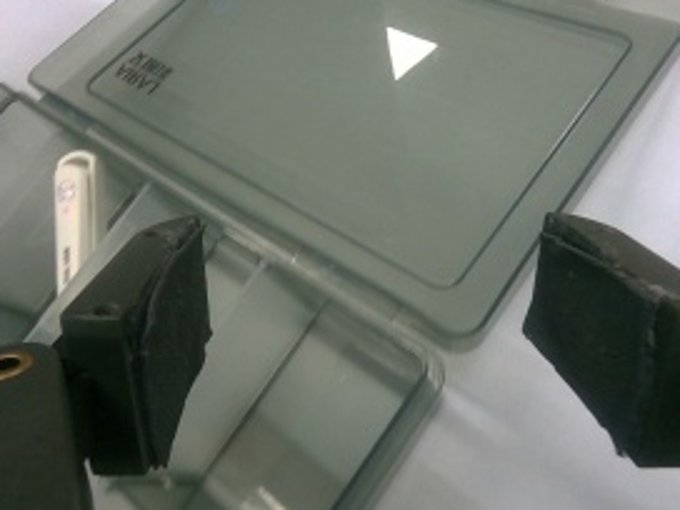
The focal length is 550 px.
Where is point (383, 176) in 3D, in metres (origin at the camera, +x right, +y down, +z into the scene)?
(0.015, -0.027, 0.185)

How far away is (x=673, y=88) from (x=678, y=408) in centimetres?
13.1

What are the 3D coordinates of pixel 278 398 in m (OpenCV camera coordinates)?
(-0.019, 0.044, 0.164)

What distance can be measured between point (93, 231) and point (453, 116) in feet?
0.412

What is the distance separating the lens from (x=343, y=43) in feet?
0.702

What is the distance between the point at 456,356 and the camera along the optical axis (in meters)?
0.155

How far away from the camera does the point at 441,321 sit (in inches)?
6.27

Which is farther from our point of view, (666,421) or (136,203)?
(136,203)

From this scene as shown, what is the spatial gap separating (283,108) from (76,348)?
159 mm

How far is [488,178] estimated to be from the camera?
17.3 cm

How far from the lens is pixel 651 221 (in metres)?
0.154

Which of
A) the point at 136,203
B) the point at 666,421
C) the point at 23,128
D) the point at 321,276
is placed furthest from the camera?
the point at 23,128

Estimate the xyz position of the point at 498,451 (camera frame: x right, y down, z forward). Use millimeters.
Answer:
(42, 52, 142)

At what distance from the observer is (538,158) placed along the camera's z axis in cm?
17.0

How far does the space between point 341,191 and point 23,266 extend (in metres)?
0.115

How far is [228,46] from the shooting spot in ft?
0.766

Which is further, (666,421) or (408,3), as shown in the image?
(408,3)

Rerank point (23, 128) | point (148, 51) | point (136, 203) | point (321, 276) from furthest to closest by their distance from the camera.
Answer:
point (148, 51) → point (23, 128) → point (321, 276) → point (136, 203)

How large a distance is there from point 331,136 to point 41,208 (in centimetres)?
10.4

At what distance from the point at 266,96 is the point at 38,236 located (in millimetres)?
99

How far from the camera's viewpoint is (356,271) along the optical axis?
0.173 metres

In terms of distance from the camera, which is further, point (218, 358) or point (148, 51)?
point (148, 51)

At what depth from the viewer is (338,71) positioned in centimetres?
20.9
